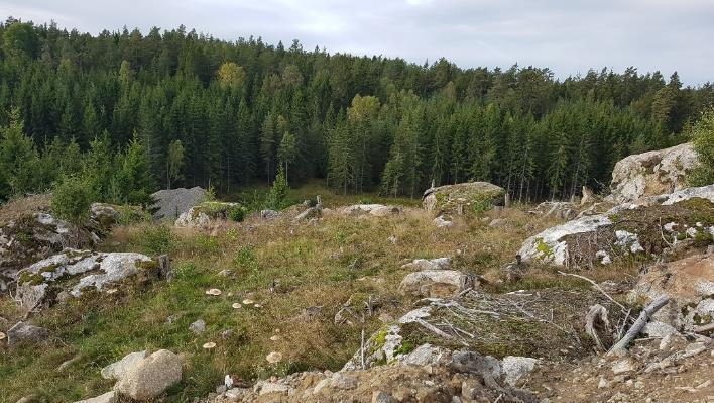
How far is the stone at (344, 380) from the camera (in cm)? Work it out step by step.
Edges: (331, 380), (357, 380)
Real span ≈ 34.5 cm
Apparent span = 357 - 331 = 26 px
Focal length ≈ 500 px
Distance = focal length · real span / apparent span = 500 · 34.5 / 26 = 663.5 cm
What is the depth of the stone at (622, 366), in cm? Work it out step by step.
Edges: (611, 368), (635, 363)
Real span ≈ 33.3 cm
Apparent span = √((635 - 611)² + (368 - 363)²) = 25 px
Distance = focal length · real span / apparent span = 500 · 33.3 / 25 = 666.0 cm
